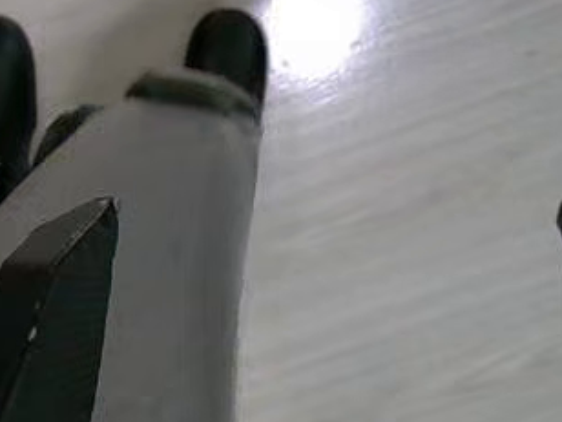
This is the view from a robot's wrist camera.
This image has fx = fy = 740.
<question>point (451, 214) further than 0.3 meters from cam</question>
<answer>yep</answer>
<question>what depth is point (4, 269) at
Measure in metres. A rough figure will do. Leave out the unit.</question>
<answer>0.09</answer>
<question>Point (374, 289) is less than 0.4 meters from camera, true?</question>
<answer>nope</answer>
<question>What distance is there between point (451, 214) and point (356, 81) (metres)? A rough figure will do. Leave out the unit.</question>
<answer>0.14</answer>
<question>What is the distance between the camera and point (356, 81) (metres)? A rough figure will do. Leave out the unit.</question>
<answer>0.60</answer>
